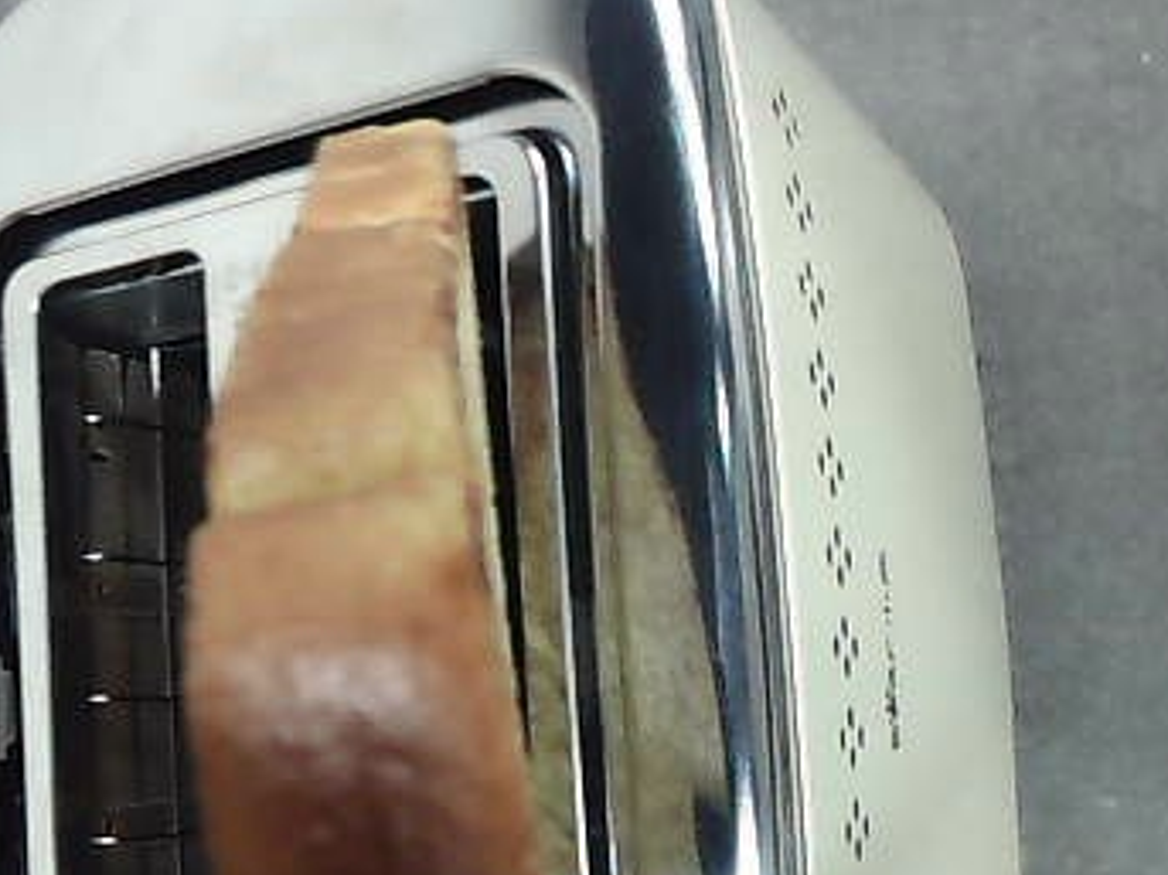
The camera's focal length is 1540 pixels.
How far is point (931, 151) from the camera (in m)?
0.363
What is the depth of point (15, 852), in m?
0.264
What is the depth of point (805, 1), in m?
0.380
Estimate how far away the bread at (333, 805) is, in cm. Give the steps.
Actual size ≈ 1.7 cm
Edge pixels: (205, 822), (526, 781)
Size in the image = sqrt((526 - 205)^2 + (822 - 781)^2) = 324 px
Depth = focal length * actual size / size in the image = 1540 * 1.7 / 324 = 8.1 cm
